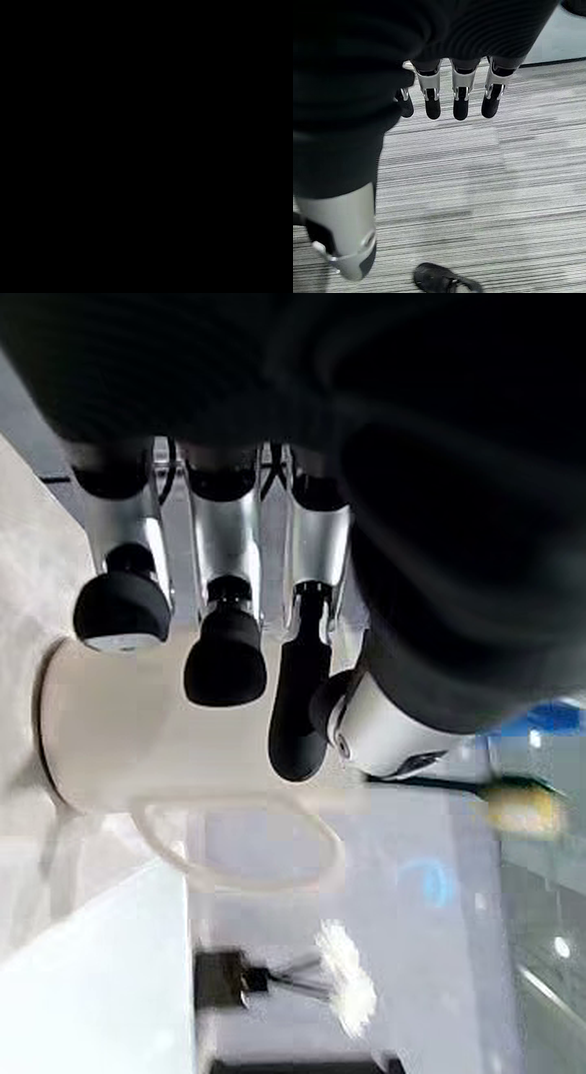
Input: Distance from camera to the spot at 365,239: does it exceed 4 inches?
Output: No.
Input: Distance from camera to the spot at 528,147: does it exceed 10 inches?
Output: Yes.
Input: Distance from camera to the spot at 479,146: does it exceed 30 inches?
Output: No.
Input: Distance from camera to the spot at 555,152: does it exceed 60 inches?
Output: No.
Input: Distance from camera to the spot at 569,226: does it exceed 15 inches?
Output: Yes.
Input: Distance from camera to the spot at 463,218: does it exceed 50 inches?
Output: No.
Input: How far is the spot at 555,152 to the spot at 379,274, in inches?
Output: 25.0 inches.
Input: Does the spot at 379,274 fall at a range of less than 8.2 inches from the camera?
Output: No.
